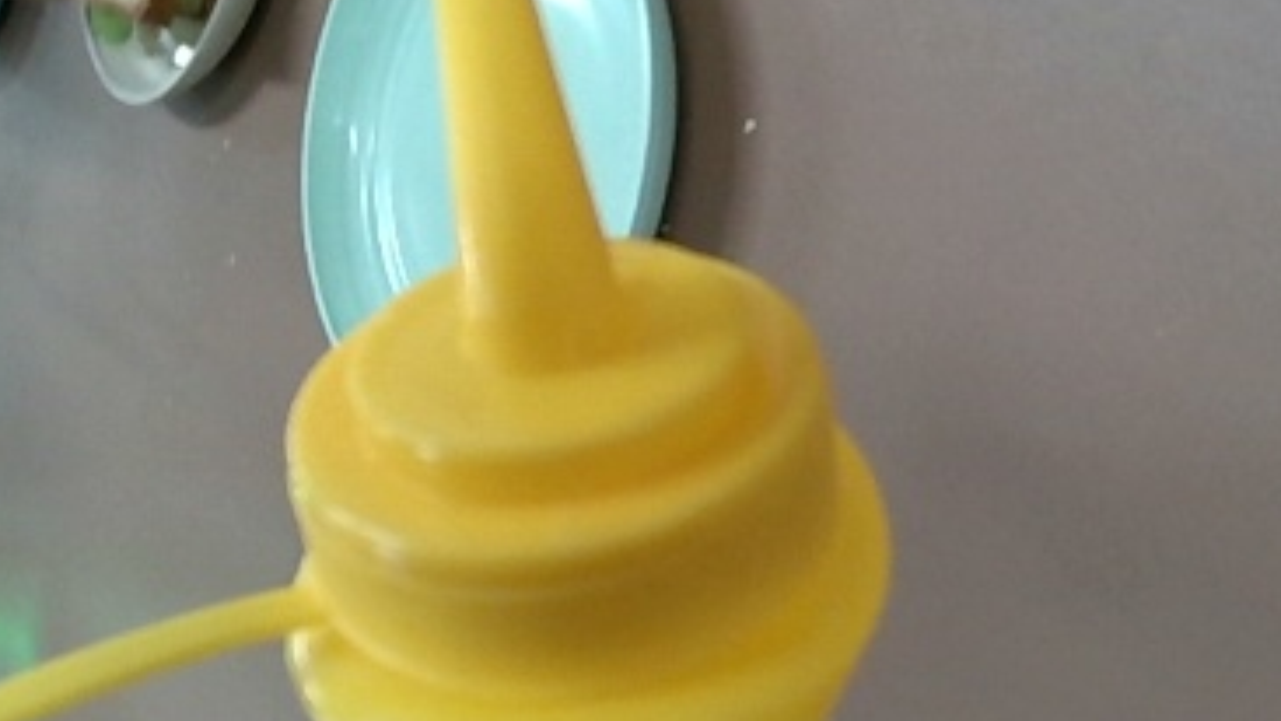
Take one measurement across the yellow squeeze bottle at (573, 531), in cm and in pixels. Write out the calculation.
Actual size ≈ 4.4 cm
Opposite edges: (303, 692), (824, 384)
Size in the image = sqrt((824 - 303)^2 + (692 - 384)^2) = 605 px
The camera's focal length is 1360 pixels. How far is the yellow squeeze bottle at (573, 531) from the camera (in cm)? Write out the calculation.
Distance = focal length * actual size / size in the image = 1360 * 4.4 / 605 = 9.9 cm
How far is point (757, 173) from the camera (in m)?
0.373
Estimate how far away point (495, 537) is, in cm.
9.2
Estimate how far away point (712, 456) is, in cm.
9.7
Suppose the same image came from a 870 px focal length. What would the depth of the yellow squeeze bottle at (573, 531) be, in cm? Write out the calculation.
Distance = focal length * actual size / size in the image = 870 * 4.4 / 605 = 6.3 cm
